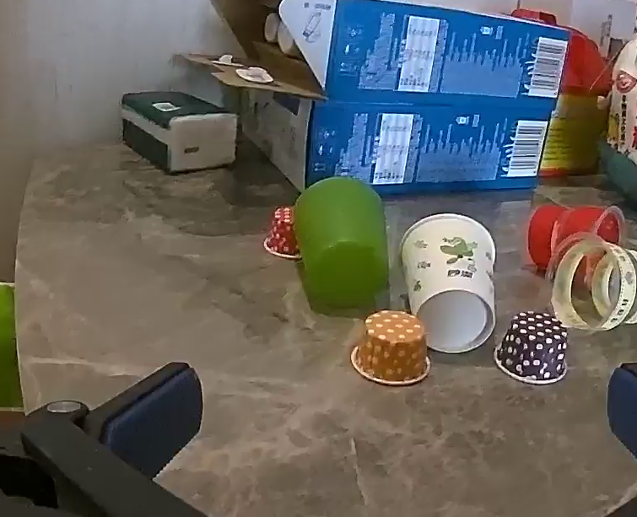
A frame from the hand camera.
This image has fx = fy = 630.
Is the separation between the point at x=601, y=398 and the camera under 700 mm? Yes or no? Yes.
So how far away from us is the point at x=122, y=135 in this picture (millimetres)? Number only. 760
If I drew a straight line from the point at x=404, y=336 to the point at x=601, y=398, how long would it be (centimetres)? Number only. 13.4
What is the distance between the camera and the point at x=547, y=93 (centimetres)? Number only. 69.5
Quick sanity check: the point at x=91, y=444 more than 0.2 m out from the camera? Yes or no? No.
